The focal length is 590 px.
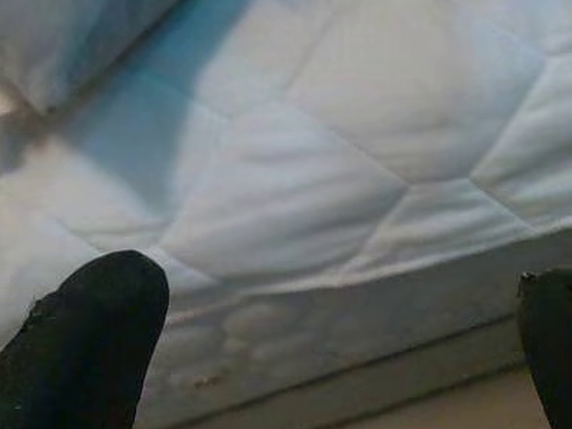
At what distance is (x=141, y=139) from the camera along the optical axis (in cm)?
33.5

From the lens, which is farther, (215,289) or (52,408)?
(215,289)

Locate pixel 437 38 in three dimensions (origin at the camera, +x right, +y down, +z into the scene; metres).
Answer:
(0.085, -0.098, 0.328)

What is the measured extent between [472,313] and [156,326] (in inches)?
16.04

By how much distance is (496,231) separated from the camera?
0.35 m

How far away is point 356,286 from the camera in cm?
35.9

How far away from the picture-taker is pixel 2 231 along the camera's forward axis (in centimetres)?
32.8

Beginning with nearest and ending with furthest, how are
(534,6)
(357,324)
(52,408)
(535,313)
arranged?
(52,408) < (535,313) < (534,6) < (357,324)

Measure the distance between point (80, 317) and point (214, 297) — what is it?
10.78 inches

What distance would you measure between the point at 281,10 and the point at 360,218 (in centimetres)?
13.1

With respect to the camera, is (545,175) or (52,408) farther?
(545,175)

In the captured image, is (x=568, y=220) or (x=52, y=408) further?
(x=568, y=220)

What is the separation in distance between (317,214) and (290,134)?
0.05 metres

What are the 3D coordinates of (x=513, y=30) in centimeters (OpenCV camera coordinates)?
(12.6, -10.1, 32.4)

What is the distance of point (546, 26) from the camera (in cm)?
32.3

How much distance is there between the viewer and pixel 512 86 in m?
0.32

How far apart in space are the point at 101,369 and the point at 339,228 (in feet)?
0.89

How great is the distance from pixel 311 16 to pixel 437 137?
101 mm

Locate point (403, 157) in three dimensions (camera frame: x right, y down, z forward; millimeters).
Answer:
(66, -32, 328)

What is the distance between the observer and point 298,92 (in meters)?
0.33

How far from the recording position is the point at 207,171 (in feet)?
1.08

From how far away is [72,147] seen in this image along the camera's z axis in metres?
0.34

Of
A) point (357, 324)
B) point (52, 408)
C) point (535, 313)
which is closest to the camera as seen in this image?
point (52, 408)
